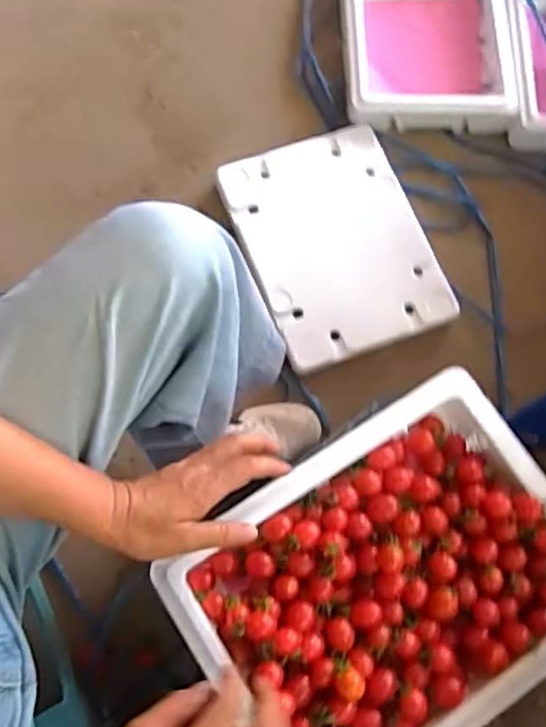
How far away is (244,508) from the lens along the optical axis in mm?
575

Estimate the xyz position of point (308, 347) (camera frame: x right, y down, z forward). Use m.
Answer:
(0.051, -0.021, 0.935)

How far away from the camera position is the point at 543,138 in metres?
1.053

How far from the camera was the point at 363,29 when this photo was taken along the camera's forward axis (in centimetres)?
107.6

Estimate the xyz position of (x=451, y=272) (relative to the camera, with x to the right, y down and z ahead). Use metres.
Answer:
(0.265, -0.135, 0.983)

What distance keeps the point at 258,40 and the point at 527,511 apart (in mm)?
895

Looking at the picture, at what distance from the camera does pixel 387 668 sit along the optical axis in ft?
1.806

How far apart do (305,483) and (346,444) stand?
0.052m

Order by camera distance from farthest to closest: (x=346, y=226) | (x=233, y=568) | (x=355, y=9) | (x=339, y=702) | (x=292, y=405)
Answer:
1. (x=355, y=9)
2. (x=346, y=226)
3. (x=292, y=405)
4. (x=233, y=568)
5. (x=339, y=702)

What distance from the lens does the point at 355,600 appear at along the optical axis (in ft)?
1.864

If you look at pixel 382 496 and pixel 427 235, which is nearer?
pixel 382 496

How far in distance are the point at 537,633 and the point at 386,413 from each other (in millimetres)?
229

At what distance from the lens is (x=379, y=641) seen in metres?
0.553

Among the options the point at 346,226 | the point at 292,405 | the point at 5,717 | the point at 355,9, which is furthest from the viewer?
the point at 355,9

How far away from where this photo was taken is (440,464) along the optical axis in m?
0.621

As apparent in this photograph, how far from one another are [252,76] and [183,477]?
820 millimetres

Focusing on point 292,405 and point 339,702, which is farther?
point 292,405

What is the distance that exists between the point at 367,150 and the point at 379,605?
714 mm

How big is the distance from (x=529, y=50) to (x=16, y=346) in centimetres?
95.9

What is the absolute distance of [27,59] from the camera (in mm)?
1117

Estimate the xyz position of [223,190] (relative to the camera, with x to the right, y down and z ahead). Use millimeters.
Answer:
(-75, -260, 1003)

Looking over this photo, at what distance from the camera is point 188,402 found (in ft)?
1.893
